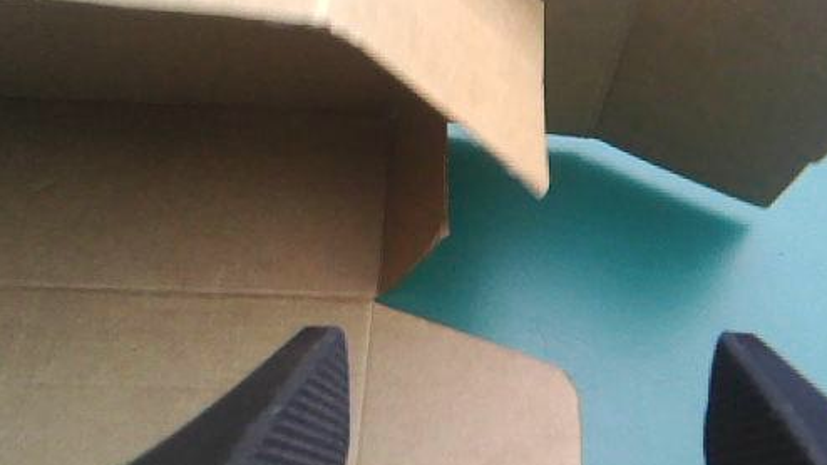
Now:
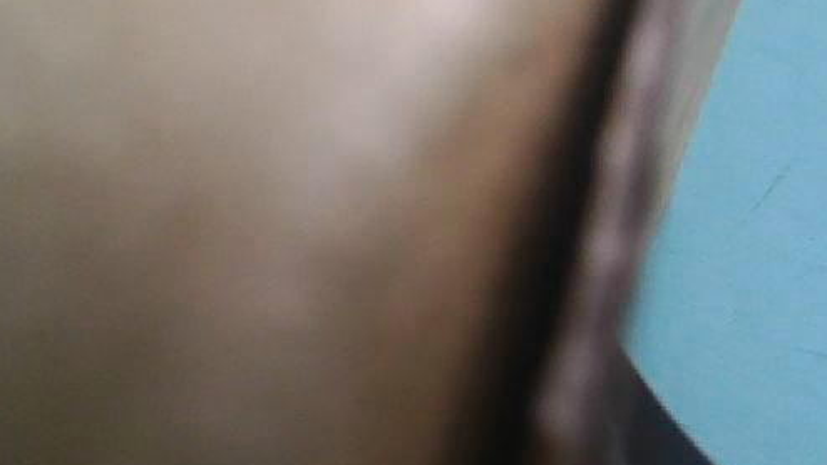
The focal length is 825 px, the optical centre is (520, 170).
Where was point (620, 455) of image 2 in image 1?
on the gripper
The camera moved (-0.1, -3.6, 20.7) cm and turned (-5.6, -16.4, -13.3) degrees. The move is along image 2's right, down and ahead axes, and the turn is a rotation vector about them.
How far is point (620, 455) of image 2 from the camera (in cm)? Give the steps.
Match in image 1: it moves with the camera, so can't triangulate
Depth ≈ 8.5 cm
